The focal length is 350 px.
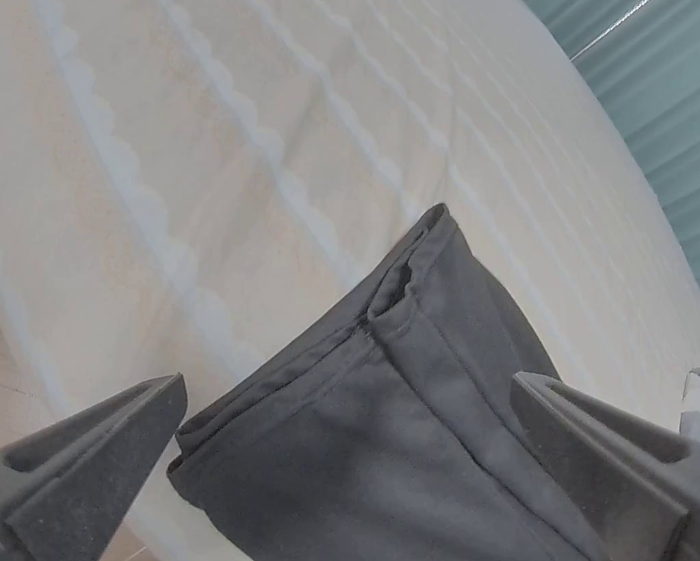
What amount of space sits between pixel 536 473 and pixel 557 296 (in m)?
0.17

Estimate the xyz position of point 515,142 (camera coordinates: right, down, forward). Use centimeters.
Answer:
(20.2, -16.1, 38.2)

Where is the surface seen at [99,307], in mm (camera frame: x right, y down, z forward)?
(-103, 15, 130)

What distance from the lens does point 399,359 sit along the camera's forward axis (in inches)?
7.75

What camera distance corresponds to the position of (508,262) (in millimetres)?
292

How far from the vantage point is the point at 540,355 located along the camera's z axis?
0.27 metres

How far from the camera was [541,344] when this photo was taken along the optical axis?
278mm

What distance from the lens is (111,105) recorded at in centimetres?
14.5

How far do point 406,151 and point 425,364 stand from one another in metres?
0.16

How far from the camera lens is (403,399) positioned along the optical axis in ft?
0.63

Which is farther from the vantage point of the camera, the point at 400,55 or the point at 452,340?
the point at 400,55

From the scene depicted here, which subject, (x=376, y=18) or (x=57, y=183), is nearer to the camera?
(x=57, y=183)

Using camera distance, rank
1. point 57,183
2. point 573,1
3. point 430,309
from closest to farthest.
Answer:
point 57,183 < point 430,309 < point 573,1

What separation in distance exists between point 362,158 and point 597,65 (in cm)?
157.2

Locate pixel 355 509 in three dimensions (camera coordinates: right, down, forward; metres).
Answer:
(0.003, 0.111, 0.160)

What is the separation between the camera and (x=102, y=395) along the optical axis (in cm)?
12.6

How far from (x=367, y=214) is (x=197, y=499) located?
17.5 centimetres

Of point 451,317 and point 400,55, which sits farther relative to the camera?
point 400,55

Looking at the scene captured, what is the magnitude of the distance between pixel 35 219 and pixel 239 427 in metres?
0.13

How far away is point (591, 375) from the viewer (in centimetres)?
32.2

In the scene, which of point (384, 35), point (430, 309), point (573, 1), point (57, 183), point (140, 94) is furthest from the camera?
point (573, 1)

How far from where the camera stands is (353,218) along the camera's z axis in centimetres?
21.2

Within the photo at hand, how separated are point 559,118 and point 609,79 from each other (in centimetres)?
104.6
